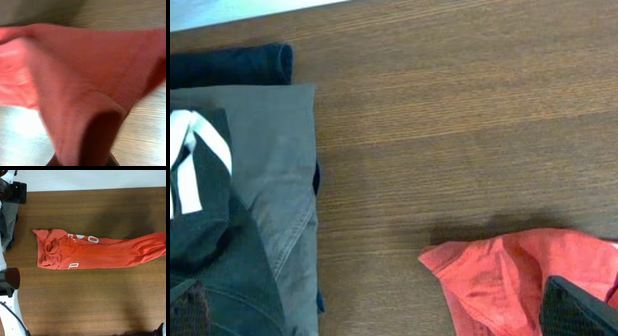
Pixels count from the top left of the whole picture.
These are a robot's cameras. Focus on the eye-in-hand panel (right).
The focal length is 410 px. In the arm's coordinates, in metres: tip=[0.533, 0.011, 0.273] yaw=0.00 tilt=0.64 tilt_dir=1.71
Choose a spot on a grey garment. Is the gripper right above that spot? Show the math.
Grey garment: pixel (286, 168)
Spot straight below the gripper: (407, 249)
Offset right in the image ≈ -0.092 m
Offset up in the image ≈ 0.063 m
Image right, in the arm's axes = (cos(yaw), sin(yaw)) = (cos(0.00), sin(0.00)) = (1.000, 0.000)
Image up, in the arm's axes = (-sin(yaw), cos(yaw)) = (0.000, 1.000)
Move = offset right × image right + offset up × image up = -0.092 × (1.000, 0.000) + 0.063 × (0.000, 1.000) = (-0.092, 0.063) m
Goal = tip + move = (0.533, 0.011) + (-0.092, 0.063) = (0.441, 0.074) m
Length of the move = √((-0.092)² + 0.063²) = 0.112 m
Lined up (within 0.02 m)? 0.112 ≥ 0.02, so no
